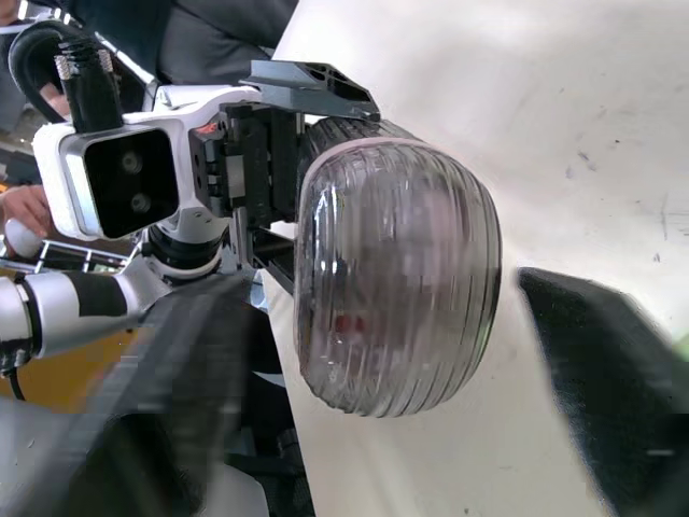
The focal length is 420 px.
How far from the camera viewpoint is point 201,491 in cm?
6.4

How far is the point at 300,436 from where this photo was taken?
33.8 cm

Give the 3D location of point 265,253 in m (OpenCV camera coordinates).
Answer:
(-0.036, -0.003, 0.187)

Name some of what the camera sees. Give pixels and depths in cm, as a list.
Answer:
- case (398, 281): 9.3 cm

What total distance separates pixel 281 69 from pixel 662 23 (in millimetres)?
167

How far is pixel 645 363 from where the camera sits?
63mm

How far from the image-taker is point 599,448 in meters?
0.071

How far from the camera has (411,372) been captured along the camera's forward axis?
9.8cm

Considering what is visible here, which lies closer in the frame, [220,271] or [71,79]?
[71,79]

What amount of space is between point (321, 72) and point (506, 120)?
15.5 centimetres

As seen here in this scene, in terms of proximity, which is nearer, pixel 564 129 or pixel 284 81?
pixel 284 81

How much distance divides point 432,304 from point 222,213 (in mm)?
115

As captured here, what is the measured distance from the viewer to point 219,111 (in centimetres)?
18.3

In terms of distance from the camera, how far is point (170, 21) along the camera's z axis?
2.958 ft

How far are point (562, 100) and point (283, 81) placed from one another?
5.95 inches

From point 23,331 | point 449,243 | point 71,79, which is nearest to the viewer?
point 449,243

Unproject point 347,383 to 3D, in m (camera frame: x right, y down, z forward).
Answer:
(0.000, 0.028, 0.095)

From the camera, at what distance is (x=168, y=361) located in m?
0.064
